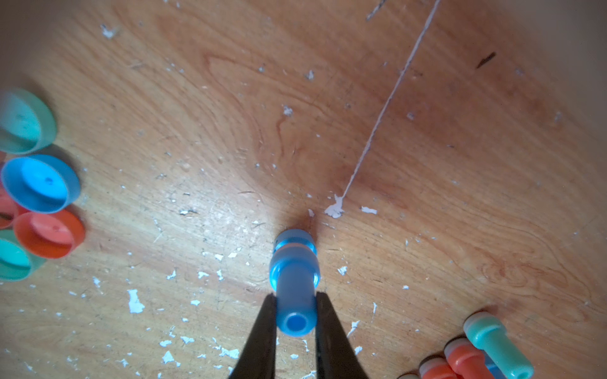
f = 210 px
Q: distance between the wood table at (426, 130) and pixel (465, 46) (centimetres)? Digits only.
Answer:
3.8
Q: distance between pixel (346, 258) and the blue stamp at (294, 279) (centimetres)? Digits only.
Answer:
5.7
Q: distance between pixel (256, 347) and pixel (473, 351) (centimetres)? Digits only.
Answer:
19.4
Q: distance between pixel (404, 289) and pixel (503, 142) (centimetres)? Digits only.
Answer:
10.5
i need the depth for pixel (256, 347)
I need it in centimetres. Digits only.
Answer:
6.5
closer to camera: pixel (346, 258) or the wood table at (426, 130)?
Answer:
wood table at (426, 130)
